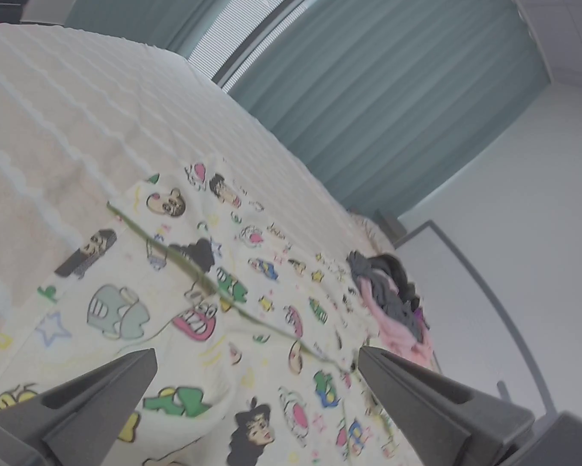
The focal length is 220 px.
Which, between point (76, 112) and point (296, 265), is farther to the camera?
point (296, 265)

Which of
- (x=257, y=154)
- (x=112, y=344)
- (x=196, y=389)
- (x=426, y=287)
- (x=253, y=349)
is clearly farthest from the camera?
(x=426, y=287)

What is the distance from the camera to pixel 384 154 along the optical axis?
65.02 inches

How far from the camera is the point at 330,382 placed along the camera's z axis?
0.872 feet

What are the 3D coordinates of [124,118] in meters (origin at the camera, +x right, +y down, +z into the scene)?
(-0.255, -0.189, 0.270)

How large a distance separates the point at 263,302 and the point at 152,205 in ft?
0.561

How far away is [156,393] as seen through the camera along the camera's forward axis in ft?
0.356

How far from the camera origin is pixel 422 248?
61.81 inches

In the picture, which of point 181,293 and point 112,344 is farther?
point 181,293

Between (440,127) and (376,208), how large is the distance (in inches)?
33.54

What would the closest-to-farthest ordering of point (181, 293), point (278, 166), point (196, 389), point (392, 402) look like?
point (392, 402), point (196, 389), point (181, 293), point (278, 166)

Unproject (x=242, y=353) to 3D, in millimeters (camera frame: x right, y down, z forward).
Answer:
(-44, 116, 194)

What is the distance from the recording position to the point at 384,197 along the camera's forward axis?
6.143 feet

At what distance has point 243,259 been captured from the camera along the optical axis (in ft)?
0.945

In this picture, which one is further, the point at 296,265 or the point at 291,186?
the point at 291,186

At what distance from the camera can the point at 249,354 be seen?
20.0 centimetres

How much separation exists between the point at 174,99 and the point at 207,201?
1.338ft

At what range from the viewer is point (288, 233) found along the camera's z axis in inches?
19.14

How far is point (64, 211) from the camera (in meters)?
0.128

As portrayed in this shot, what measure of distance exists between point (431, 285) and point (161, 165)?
63.13 inches

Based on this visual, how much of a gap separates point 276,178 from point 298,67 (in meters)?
1.114

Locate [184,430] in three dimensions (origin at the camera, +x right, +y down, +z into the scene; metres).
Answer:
(-0.066, 0.132, 0.104)

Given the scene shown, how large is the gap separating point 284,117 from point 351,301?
1384 millimetres
